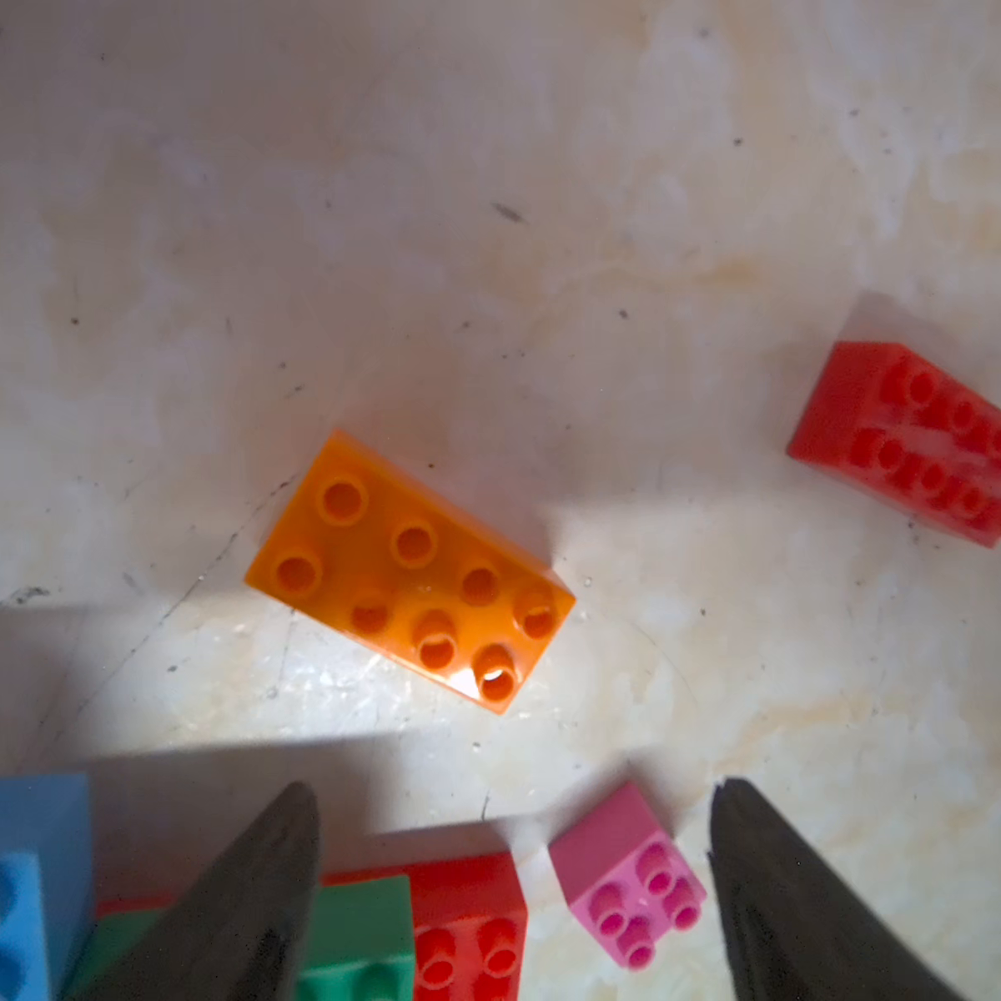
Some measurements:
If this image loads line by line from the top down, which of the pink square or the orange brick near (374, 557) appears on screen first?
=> The orange brick.
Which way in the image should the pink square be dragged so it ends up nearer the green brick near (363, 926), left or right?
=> Left.
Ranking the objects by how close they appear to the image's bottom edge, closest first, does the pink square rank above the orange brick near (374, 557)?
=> Yes.
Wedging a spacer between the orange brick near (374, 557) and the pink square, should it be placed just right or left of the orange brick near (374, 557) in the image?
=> Right.
